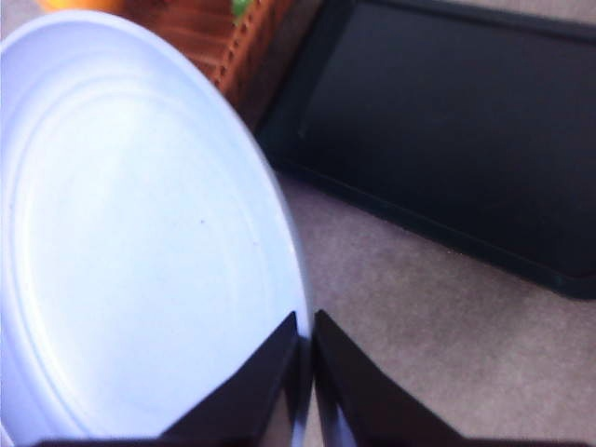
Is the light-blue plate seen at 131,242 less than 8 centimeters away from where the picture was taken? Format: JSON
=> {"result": false}
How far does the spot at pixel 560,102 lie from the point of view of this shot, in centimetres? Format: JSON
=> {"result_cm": 26.1}
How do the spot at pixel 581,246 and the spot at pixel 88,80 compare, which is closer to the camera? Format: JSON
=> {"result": "spot at pixel 88,80"}
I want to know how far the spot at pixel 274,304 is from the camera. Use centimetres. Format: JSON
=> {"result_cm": 13.7}
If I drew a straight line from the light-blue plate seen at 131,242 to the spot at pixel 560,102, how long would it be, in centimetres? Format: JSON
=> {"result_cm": 25.9}
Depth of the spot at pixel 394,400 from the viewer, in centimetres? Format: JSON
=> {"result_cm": 7.5}
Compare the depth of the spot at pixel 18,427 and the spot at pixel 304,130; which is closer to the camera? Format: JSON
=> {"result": "spot at pixel 18,427"}
